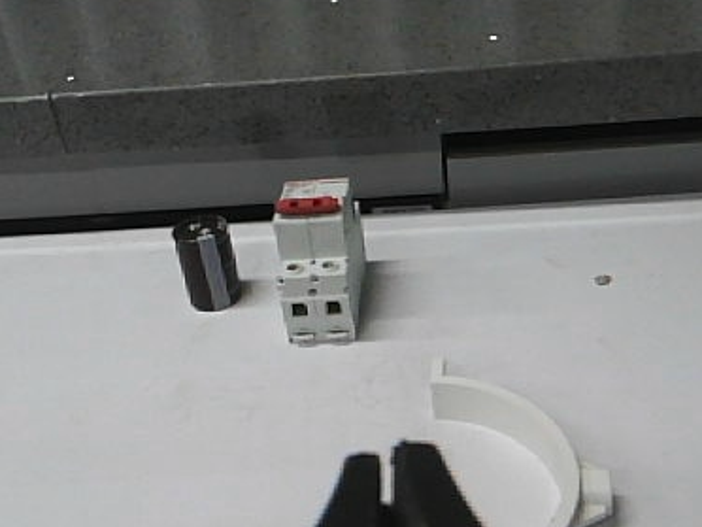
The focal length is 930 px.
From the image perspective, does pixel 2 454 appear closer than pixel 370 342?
Yes

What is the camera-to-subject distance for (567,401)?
419 mm

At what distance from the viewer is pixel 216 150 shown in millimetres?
584

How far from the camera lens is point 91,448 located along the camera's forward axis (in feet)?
1.425

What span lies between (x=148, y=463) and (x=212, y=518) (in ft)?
0.166

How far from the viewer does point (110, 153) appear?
592 millimetres

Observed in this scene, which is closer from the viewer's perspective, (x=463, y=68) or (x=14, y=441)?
(x=14, y=441)

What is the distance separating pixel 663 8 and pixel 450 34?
0.133 meters

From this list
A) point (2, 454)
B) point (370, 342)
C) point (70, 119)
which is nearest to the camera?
point (2, 454)

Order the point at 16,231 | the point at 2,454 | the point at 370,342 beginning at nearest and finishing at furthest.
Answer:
the point at 2,454, the point at 370,342, the point at 16,231

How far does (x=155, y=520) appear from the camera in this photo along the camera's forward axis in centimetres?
39.0

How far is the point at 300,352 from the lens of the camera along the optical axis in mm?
477

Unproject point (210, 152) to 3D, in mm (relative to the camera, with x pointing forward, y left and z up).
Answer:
(584, 88, 70)

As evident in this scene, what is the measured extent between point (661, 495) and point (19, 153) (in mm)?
418

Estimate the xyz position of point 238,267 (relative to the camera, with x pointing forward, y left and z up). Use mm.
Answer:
(557, 67, -2)

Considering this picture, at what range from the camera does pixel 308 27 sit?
619 mm

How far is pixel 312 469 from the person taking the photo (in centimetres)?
40.3

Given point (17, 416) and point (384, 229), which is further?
point (384, 229)

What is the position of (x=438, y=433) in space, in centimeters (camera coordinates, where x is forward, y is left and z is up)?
(41.2, -3.9, -7.6)

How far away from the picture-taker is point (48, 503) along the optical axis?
1.335 ft

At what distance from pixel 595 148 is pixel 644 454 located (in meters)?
0.239

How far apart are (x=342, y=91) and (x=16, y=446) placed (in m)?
0.256

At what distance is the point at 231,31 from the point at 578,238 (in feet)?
0.898
